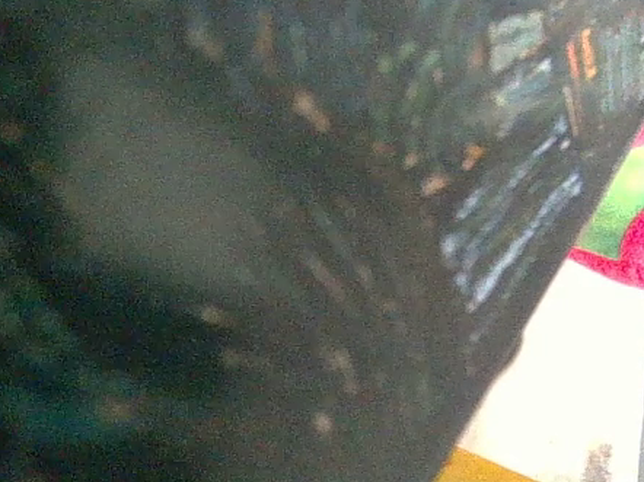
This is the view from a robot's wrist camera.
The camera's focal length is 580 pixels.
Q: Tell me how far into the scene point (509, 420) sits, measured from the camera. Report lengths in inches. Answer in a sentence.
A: The distance from the camera to point (509, 420) is 10.5 in.
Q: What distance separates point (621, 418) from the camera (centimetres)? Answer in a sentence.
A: From where the picture was taken, point (621, 418) is about 44.2 cm away.
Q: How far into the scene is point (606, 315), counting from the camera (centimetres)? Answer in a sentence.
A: Seen from the camera, point (606, 315) lies at a depth of 40.4 cm.
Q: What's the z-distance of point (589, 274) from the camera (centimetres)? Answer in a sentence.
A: From the lens, point (589, 274) is about 37.1 cm away.
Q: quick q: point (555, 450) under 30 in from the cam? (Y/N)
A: Y
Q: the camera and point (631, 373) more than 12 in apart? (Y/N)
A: Y
